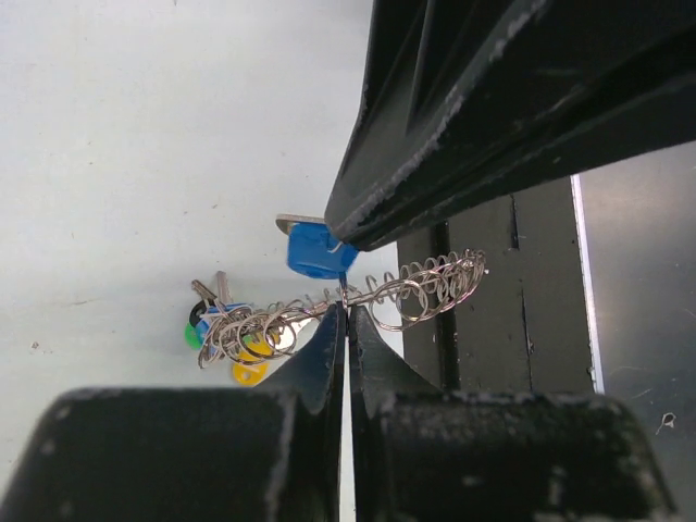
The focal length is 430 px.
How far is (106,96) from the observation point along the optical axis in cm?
30.0

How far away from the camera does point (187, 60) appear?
31.4 centimetres

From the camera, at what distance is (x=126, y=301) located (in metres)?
0.283

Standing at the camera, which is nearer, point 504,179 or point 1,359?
point 504,179

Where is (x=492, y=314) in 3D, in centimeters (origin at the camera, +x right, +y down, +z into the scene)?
(10.9, 3.9, 33.1)

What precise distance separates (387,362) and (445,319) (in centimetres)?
24.3

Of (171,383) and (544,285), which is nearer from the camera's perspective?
(171,383)

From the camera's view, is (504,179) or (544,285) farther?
(544,285)

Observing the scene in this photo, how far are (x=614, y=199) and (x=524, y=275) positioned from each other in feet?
0.388

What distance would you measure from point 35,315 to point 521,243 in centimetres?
35.3

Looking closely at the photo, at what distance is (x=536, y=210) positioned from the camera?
350mm

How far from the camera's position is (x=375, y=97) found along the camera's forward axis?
3.52 inches

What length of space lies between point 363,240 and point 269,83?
268 millimetres

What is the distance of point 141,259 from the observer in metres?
0.289

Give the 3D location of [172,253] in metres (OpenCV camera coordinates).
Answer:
(-0.124, -0.007, 0.294)

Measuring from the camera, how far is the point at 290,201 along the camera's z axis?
0.314 metres

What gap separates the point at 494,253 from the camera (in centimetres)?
33.8

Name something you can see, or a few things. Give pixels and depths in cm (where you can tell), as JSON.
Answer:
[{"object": "blue tag", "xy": [315, 252], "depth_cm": 12.6}, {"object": "keyring", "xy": [423, 288]}]
